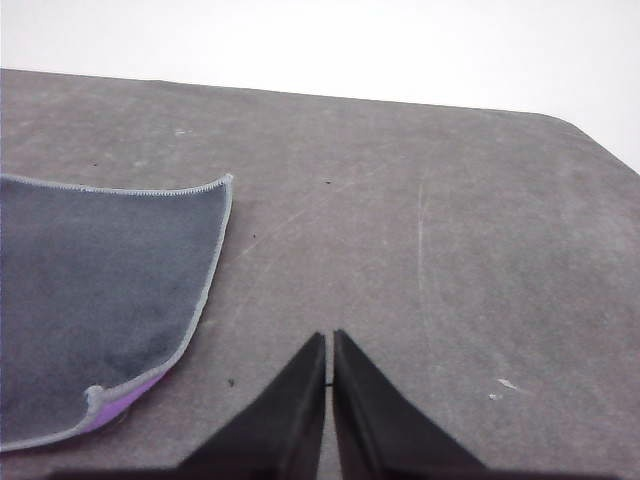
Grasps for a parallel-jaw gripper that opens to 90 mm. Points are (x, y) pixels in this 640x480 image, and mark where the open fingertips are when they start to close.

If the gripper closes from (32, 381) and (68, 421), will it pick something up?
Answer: No

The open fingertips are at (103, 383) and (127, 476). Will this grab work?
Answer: Yes

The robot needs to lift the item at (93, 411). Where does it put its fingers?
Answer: [[126, 378], [169, 414]]

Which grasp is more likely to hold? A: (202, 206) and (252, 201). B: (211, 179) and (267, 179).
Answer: A

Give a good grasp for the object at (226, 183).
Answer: [[210, 205], [245, 202]]

